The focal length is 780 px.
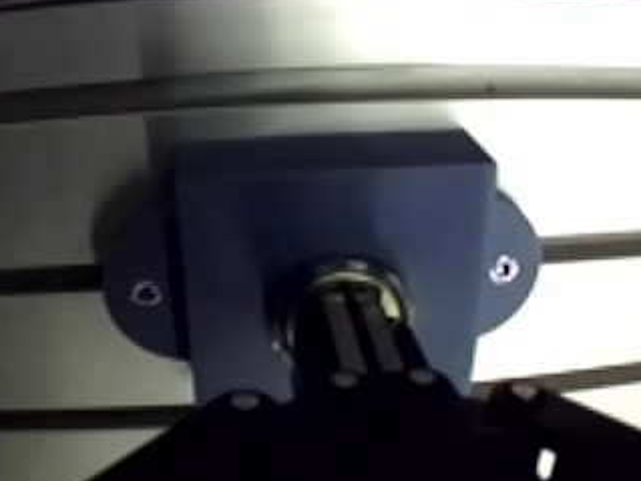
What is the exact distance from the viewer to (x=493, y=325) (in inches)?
8.37

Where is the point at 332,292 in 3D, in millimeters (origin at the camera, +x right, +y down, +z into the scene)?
(3, 12, 175)

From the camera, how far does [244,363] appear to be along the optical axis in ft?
0.625

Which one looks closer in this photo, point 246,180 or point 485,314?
point 246,180

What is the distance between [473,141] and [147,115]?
0.081 m

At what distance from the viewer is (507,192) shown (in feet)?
0.686

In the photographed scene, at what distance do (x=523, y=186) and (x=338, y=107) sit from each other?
5.8cm

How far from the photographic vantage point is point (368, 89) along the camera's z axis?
195 millimetres

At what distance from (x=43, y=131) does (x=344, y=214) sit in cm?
7.7

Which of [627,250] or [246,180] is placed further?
[627,250]

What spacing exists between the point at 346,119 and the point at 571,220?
0.245ft

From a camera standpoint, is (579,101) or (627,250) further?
(627,250)

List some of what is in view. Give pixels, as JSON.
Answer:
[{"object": "small metallic ring bearing", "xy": [362, 272]}]

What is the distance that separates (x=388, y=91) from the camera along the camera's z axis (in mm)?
196

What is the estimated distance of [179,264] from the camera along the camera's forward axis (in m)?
0.194

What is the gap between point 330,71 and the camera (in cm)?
19.2

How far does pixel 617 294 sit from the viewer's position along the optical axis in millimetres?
231

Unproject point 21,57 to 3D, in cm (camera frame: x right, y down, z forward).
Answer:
(-7.1, -4.5, 17.3)
